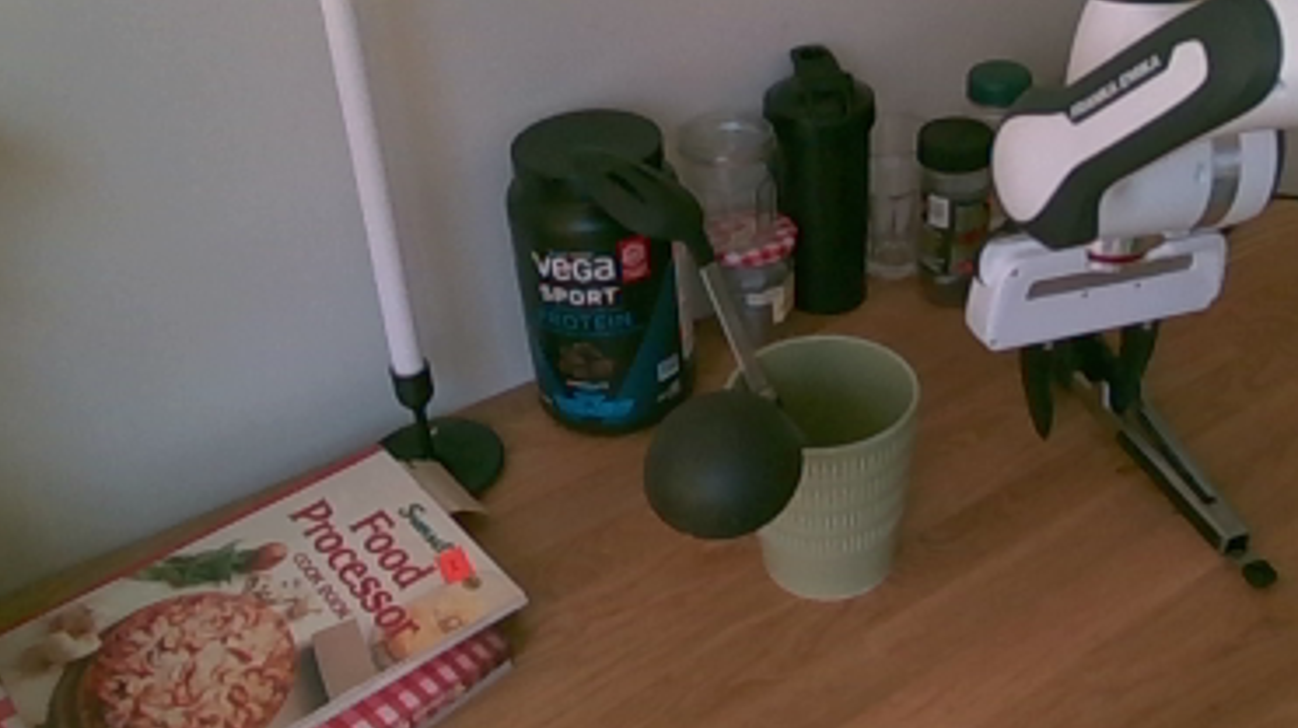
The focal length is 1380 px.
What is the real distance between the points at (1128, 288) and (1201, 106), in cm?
33.3
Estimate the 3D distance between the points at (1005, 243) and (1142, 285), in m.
0.118
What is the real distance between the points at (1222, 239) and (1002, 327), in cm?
17.7
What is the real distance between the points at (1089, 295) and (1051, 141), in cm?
22.4
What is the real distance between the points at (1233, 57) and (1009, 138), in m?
0.190
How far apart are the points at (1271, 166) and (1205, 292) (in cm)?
21.4
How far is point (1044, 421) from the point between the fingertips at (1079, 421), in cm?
4.4
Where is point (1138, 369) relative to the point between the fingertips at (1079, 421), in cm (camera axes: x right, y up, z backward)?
4.2, 4.2, 1.9
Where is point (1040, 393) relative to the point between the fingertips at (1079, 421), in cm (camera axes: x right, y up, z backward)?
-3.7, 2.7, 4.5
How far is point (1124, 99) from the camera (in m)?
0.729
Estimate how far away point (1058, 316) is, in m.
0.982
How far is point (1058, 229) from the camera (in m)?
0.807
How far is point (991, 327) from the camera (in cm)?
96.5
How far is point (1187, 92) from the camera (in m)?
0.687
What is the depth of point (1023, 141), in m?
0.811
